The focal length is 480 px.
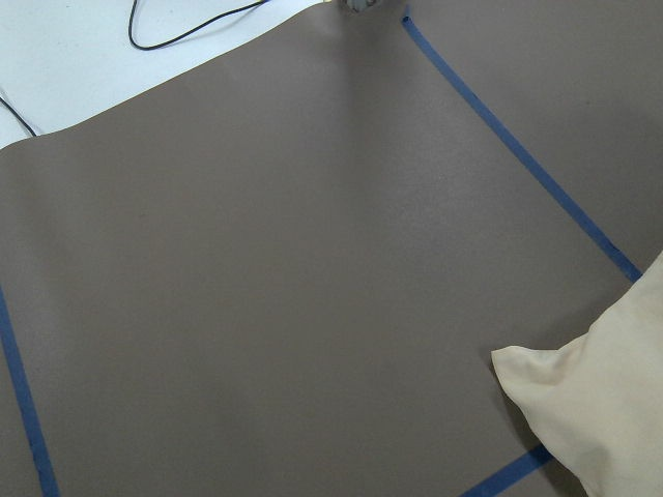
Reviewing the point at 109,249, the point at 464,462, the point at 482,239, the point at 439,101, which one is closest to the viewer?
the point at 464,462

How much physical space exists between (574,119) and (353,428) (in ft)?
0.95

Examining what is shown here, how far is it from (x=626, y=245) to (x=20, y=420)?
17.00 inches

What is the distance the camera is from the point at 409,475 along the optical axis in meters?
0.29

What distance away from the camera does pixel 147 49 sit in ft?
1.95

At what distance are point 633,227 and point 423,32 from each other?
23.8 cm

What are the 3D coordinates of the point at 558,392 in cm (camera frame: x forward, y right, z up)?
(29.8, 14.0, -8.8)

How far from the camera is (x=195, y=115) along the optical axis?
0.41m

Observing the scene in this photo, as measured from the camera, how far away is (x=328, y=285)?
1.122 feet

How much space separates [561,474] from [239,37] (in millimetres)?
557

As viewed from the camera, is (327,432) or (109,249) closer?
(327,432)

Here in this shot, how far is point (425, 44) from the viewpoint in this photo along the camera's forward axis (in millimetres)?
421

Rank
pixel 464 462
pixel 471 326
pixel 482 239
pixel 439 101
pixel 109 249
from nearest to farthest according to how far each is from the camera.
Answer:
pixel 464 462
pixel 471 326
pixel 482 239
pixel 109 249
pixel 439 101

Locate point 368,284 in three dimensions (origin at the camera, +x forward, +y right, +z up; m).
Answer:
(0.340, 0.026, -0.023)

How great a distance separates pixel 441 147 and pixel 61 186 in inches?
12.19

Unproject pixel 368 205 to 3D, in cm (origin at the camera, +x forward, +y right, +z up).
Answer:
(36.5, 2.7, 3.5)

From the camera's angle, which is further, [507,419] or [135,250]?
[135,250]

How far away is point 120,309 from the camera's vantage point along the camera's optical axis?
1.142 feet

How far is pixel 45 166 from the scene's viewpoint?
40.4cm

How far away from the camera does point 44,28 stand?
24.50 inches

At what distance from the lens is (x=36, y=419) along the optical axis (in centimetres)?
32.2

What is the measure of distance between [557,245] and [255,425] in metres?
0.24
